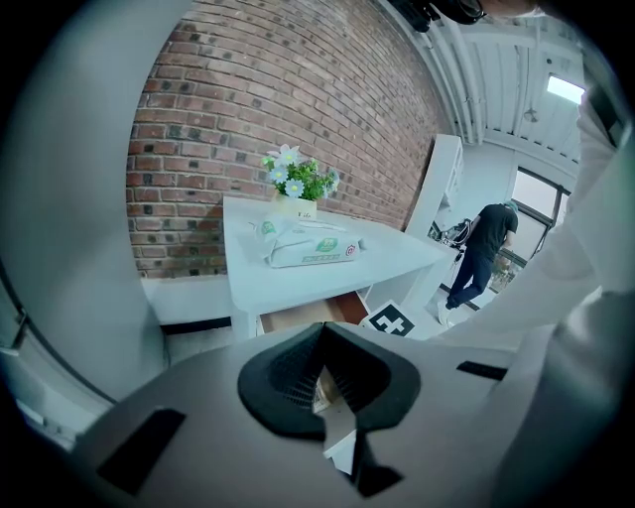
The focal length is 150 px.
depth reading for the spot at (322, 130) (mm) = 618
distance camera to the spot at (353, 221) (mm) = 787
the spot at (207, 341) or the spot at (243, 247) farther away = spot at (207, 341)
the spot at (431, 160) depth (from camera) (mm) = 1204
farther object (the spot at (247, 276) | the spot at (249, 177)) = spot at (249, 177)
